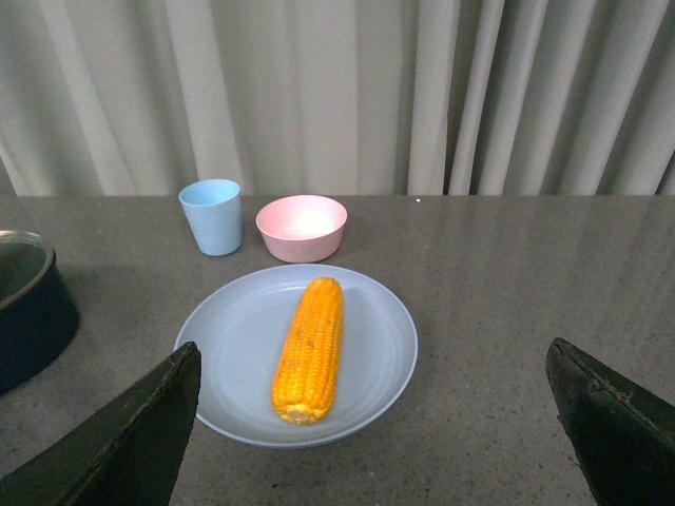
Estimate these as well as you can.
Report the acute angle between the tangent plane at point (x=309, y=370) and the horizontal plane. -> Approximately 15 deg
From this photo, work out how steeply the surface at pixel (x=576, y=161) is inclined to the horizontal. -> Approximately 89 deg
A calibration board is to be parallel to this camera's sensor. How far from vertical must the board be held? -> Approximately 33 deg
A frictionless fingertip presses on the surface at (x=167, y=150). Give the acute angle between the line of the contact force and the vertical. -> Approximately 88 deg
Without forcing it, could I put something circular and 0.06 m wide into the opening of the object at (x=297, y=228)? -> Yes
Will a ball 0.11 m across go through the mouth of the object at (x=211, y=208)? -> No
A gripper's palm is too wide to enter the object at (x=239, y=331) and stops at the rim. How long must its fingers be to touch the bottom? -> Approximately 0.02 m
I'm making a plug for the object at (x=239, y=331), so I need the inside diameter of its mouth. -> Approximately 0.22 m
